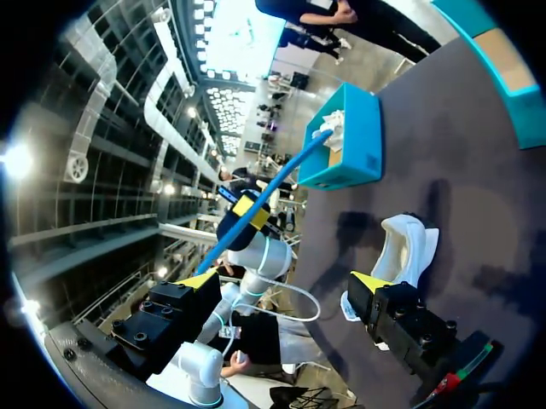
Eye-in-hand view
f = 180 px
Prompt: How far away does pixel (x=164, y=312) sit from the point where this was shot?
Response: The range from the camera to pixel (x=164, y=312) is 53 mm.

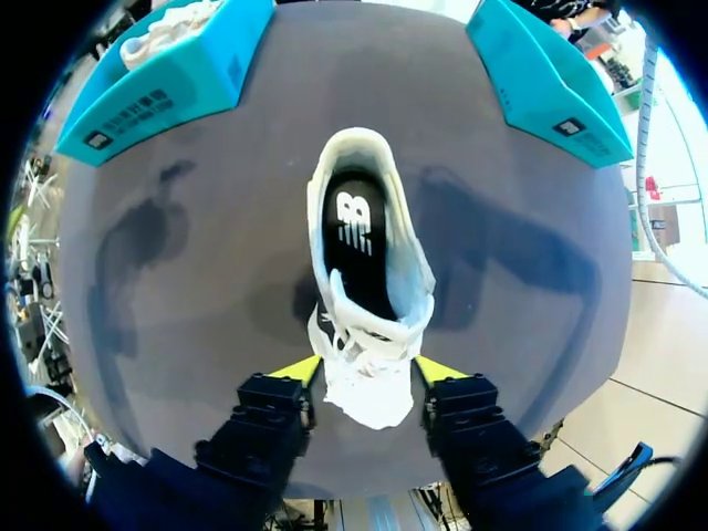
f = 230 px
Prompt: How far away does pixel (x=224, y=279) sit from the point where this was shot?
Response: The range from the camera to pixel (x=224, y=279) is 230 mm.

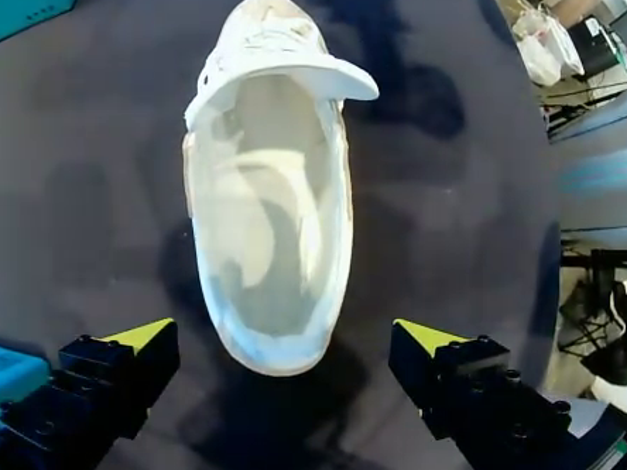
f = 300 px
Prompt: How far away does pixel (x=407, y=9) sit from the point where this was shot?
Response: The range from the camera to pixel (x=407, y=9) is 280 mm.

